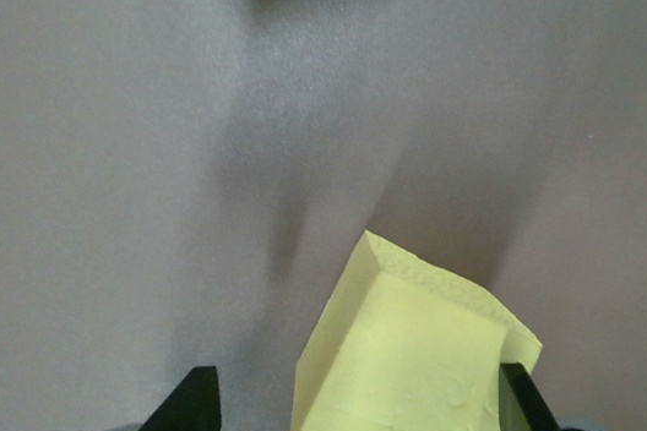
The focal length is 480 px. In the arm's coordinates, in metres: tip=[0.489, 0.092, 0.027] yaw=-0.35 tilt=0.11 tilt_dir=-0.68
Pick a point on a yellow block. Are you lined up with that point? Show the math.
Yellow block: at (395, 397)
Going straight down, the gripper lands at: (360, 369)
Gap right in the image ≈ 0.009 m
Gap up in the image ≈ 0.004 m
Image right, in the arm's axes = (cos(yaw), sin(yaw)) = (cos(-0.35), sin(-0.35)) = (0.939, -0.343)
Image up, in the arm's axes = (-sin(yaw), cos(yaw)) = (0.343, 0.939)
Move = gap right × image right + gap up × image up = 0.009 × (0.939, -0.343) + 0.004 × (0.343, 0.939) = (0.010, 0.001) m
Target = tip + move = (0.489, 0.092) + (0.010, 0.001) = (0.499, 0.093) m
Length of the move = √(0.010² + 0.001²) = 0.010 m
Lined up (within 0.02 m)? 0.010 < 0.02, so yes
